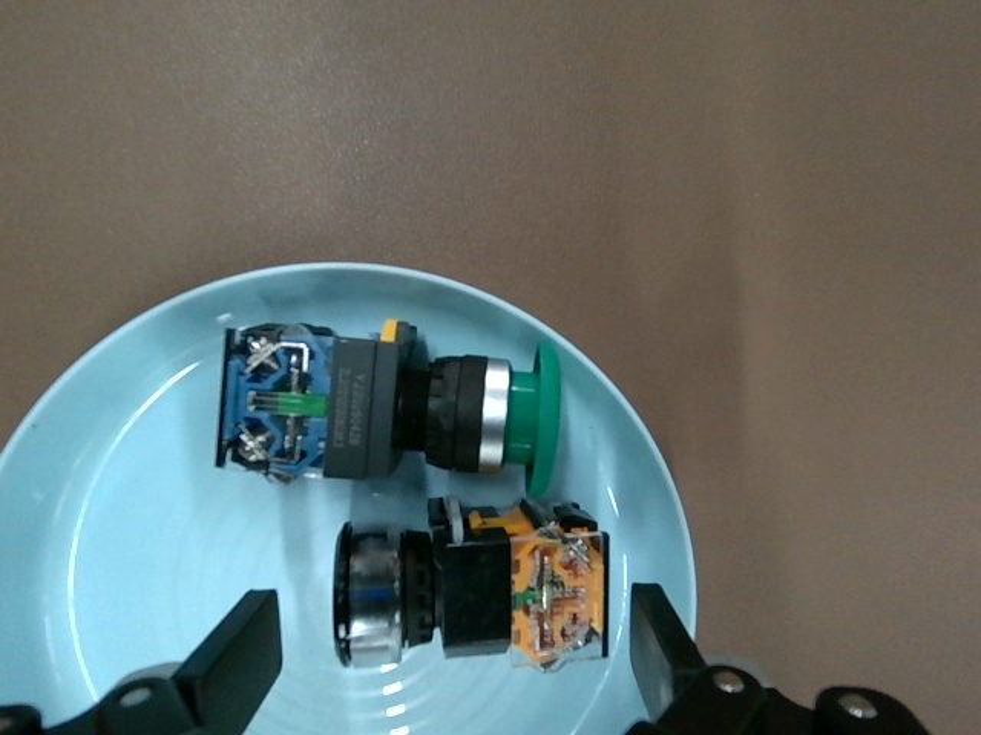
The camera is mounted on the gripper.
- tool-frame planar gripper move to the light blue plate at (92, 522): Left 9.9 cm, up 2.2 cm
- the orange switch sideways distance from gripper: Right 0.8 cm
